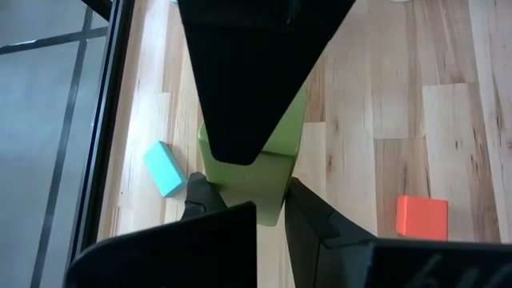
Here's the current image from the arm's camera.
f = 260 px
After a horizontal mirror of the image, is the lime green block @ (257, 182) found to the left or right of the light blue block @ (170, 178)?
Left.
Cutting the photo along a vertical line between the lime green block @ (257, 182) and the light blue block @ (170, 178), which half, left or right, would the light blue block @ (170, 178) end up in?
Left.
